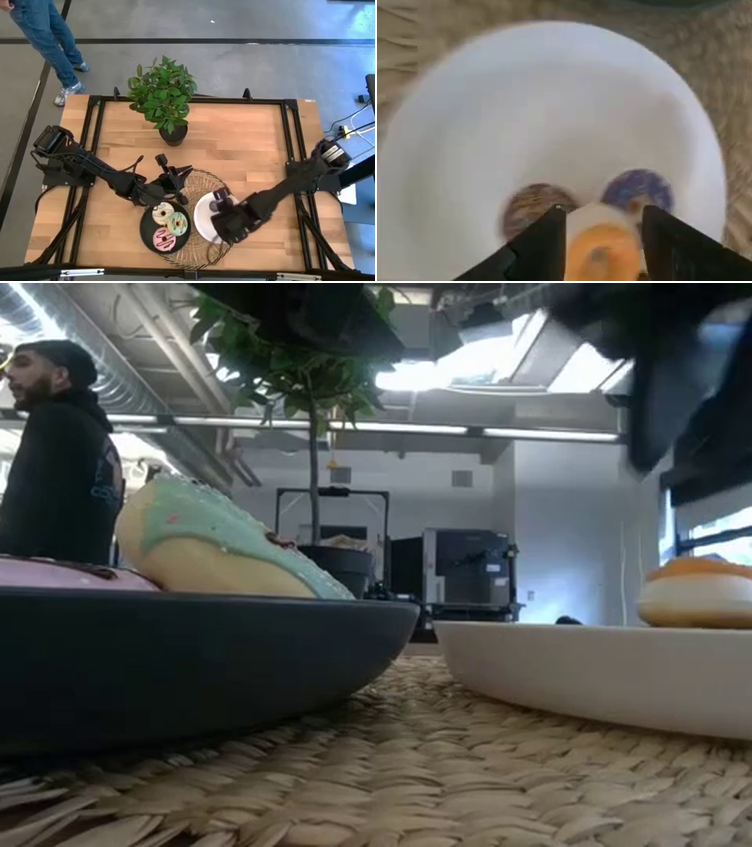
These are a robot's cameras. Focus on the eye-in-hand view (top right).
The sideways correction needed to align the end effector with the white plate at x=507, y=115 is 4.9 cm left.
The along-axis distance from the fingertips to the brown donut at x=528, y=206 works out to 6.8 cm.
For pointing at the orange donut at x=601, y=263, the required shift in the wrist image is down.
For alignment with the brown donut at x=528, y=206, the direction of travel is left.
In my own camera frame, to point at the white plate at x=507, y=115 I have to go up.
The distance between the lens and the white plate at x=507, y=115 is 18.1 cm.
